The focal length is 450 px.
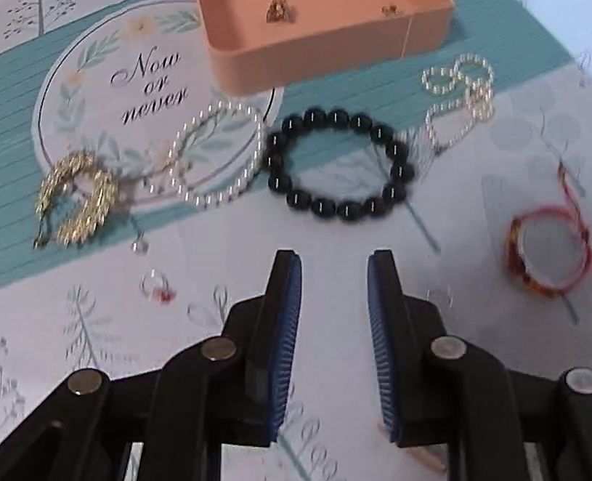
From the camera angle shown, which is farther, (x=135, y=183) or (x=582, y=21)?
(x=582, y=21)

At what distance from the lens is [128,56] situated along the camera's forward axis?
1.058ft

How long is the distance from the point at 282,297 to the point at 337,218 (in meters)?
0.174

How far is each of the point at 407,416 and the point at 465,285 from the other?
7.83 inches

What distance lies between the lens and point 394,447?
0.225m

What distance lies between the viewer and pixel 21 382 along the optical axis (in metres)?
0.238

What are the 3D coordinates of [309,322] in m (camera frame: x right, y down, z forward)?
(0.007, 0.047, 0.251)

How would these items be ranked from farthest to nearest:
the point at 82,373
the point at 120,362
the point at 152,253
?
the point at 152,253 → the point at 120,362 → the point at 82,373

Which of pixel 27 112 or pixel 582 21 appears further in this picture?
pixel 582 21

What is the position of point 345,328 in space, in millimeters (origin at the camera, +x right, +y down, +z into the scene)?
(27, 50, 250)

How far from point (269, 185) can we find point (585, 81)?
0.281 metres

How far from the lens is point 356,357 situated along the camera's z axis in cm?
24.4

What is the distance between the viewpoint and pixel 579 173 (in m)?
0.275

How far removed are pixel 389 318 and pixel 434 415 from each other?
0.087ft

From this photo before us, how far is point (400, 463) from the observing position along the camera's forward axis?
222 mm

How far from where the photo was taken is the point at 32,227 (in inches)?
10.79

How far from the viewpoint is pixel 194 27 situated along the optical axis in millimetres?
331

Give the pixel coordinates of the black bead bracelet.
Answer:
(340, 166)
